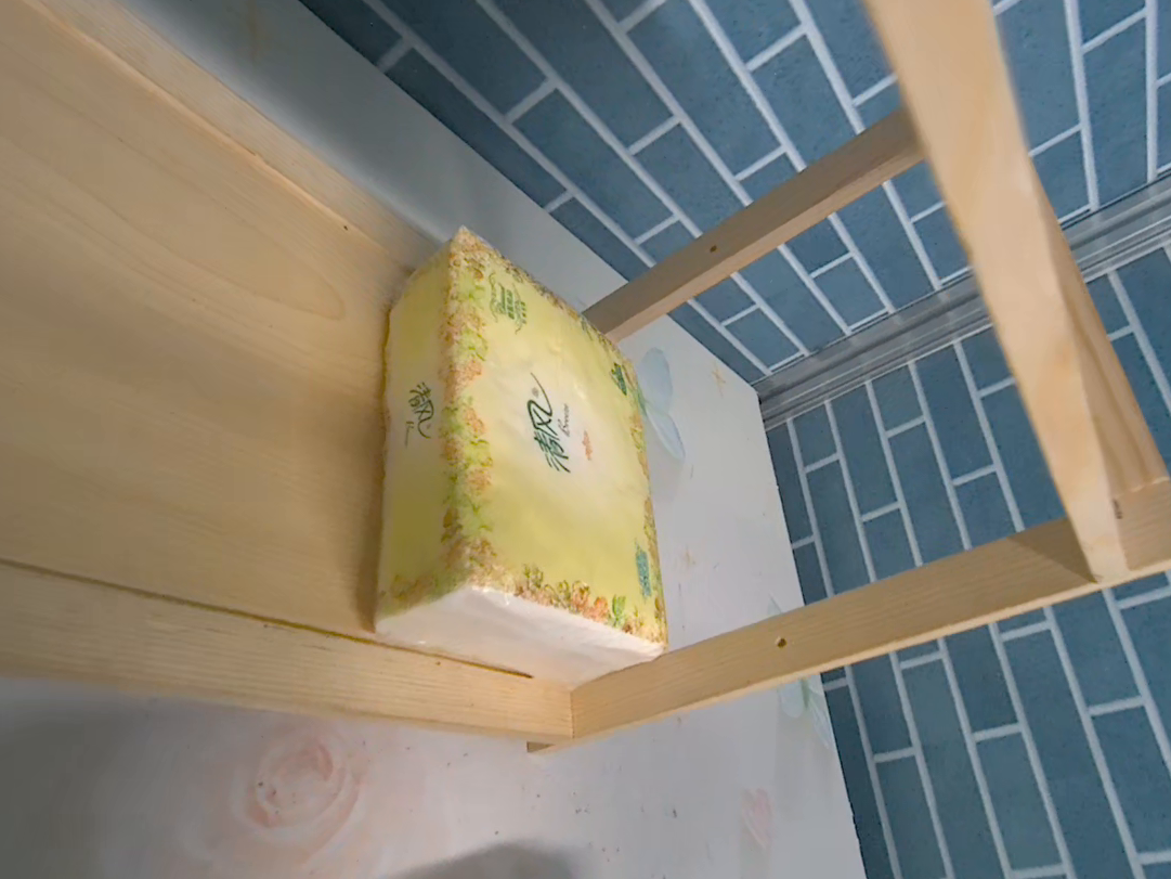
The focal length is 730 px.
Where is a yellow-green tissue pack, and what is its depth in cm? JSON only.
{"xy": [516, 573], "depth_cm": 19.8}
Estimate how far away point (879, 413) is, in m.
0.649
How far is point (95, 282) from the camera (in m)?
0.181
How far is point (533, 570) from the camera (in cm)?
20.4
